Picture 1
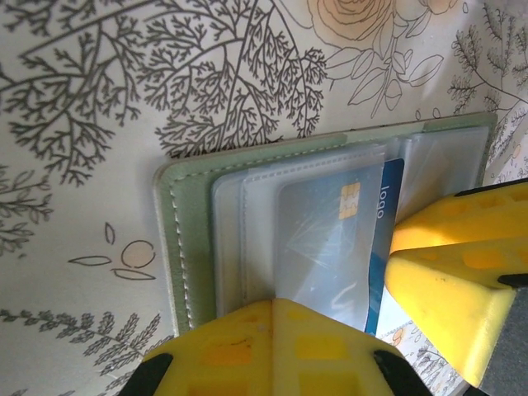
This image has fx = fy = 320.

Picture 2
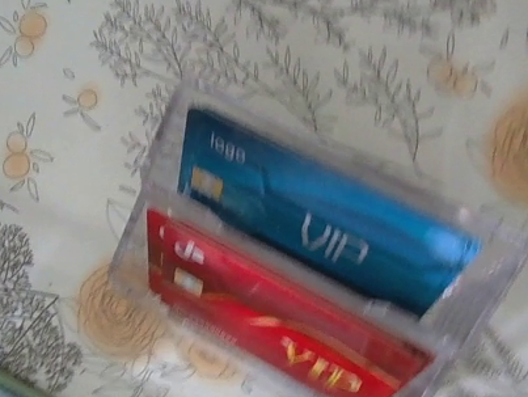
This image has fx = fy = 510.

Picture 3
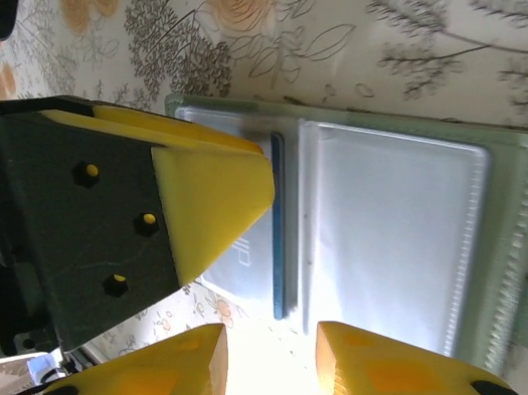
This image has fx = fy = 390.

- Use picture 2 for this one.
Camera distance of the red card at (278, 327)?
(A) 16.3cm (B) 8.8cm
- (A)
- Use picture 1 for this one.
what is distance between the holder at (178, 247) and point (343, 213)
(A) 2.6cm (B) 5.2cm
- (B)
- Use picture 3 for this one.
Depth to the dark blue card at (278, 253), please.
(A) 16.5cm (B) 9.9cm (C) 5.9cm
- (A)
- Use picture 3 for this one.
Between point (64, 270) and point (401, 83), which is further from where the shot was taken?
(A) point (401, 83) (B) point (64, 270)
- (A)
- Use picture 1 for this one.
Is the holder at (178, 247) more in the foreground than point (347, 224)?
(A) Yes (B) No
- (A)
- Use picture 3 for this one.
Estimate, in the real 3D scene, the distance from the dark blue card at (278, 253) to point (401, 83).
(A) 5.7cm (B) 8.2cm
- (B)
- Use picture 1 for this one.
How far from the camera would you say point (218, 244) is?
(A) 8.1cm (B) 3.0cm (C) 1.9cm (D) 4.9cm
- (A)
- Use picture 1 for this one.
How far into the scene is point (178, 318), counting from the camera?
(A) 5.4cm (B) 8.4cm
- (B)
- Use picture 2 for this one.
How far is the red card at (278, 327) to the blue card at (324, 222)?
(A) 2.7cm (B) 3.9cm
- (B)
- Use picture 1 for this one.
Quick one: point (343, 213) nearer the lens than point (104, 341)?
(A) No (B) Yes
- (A)
